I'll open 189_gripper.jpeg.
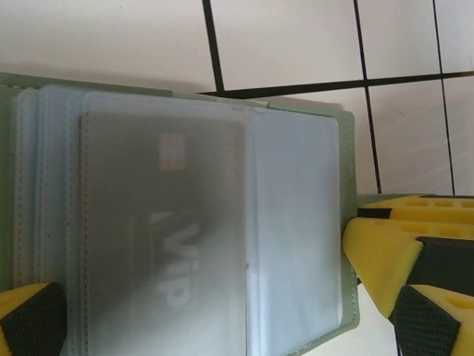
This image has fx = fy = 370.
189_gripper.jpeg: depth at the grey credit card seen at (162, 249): 0.110 metres
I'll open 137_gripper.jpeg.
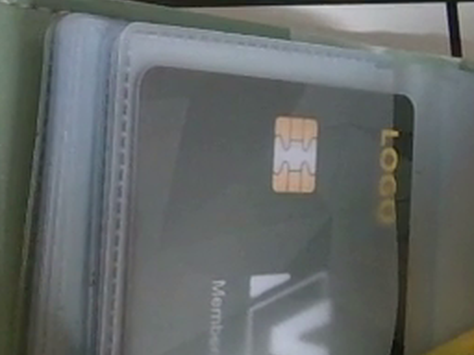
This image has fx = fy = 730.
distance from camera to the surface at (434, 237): 0.136 metres
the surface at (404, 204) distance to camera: 0.129 metres
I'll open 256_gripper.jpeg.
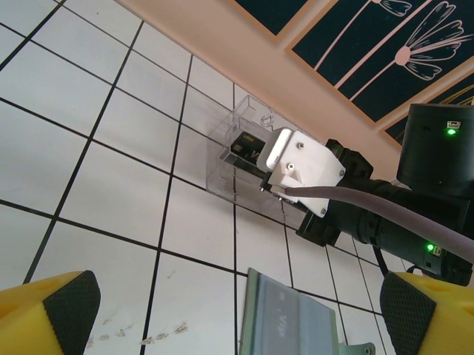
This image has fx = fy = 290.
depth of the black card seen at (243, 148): 0.387 metres
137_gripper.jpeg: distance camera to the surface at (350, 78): 0.119 metres
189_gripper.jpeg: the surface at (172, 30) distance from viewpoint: 0.122 metres
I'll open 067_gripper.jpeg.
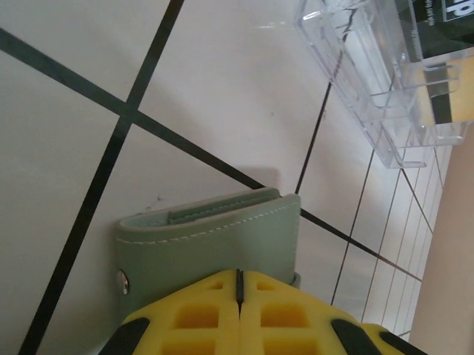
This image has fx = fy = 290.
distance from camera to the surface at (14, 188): 0.063 metres
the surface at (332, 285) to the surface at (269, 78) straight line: 0.162 metres
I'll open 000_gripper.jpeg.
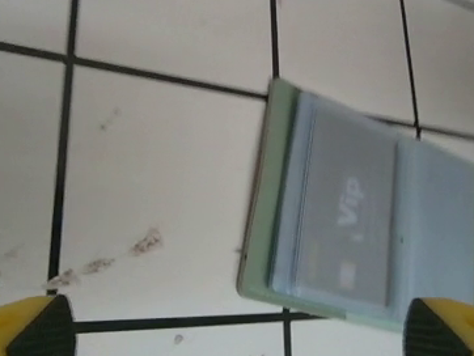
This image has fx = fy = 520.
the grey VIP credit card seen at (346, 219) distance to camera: 0.247 metres
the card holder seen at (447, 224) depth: 0.285 metres
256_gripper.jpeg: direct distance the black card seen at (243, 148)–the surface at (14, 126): 0.246 metres
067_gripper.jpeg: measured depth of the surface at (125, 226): 0.081 metres
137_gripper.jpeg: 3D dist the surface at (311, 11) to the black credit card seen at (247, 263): 0.051 metres
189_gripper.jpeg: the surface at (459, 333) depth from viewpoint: 0.072 metres
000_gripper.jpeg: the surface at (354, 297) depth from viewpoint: 0.239 metres
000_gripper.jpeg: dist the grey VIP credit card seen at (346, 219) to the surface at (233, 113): 0.073 metres
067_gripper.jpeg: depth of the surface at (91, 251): 0.078 metres
